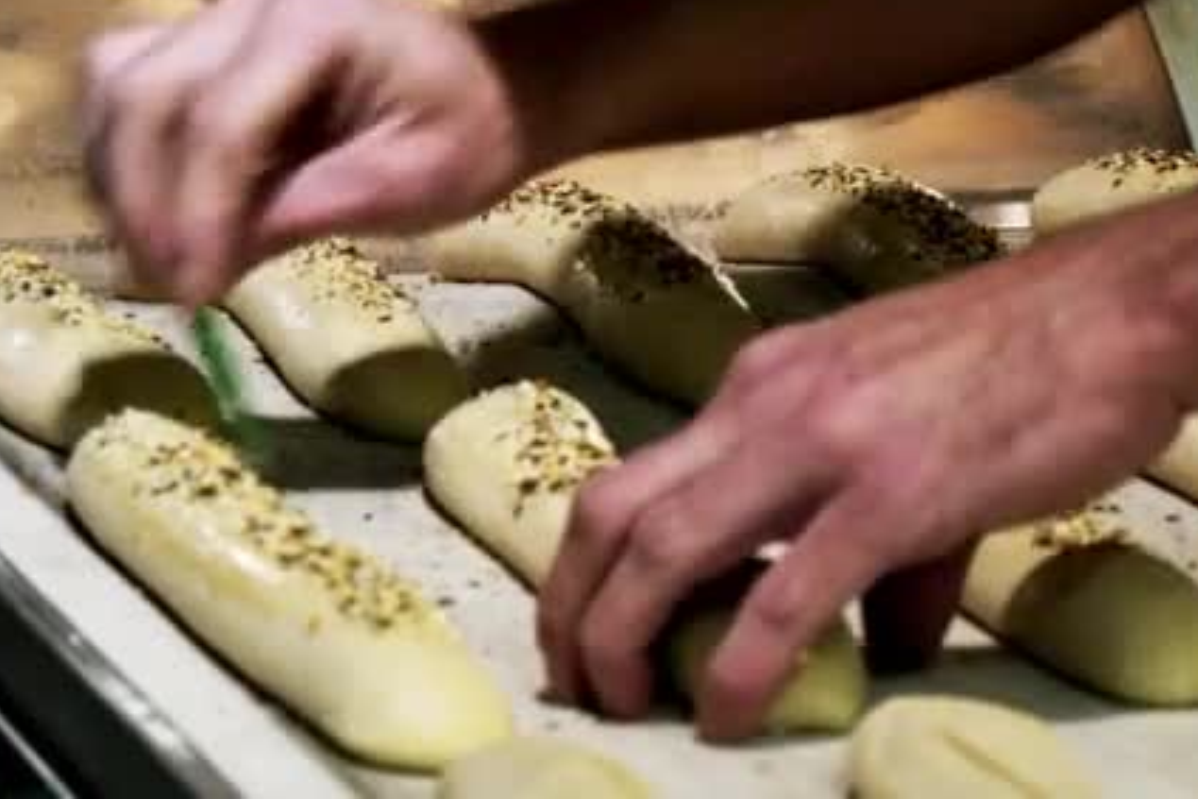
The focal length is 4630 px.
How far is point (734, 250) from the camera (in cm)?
187.1
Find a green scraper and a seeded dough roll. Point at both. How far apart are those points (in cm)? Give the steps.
Green scraper: pixel (227, 386), depth ~ 169.8 cm
Seeded dough roll: pixel (533, 511), depth ~ 151.7 cm
Difference across the image ~ 12.6 cm
Depth difference = 169.8 - 151.7 = 18.1 cm
Total distance = sqrt(difference across the image**2 + depth difference**2) = sqrt(12.6**2 + 18.1**2) = 22.1 cm
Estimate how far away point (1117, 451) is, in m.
1.343
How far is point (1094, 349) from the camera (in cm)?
133.9
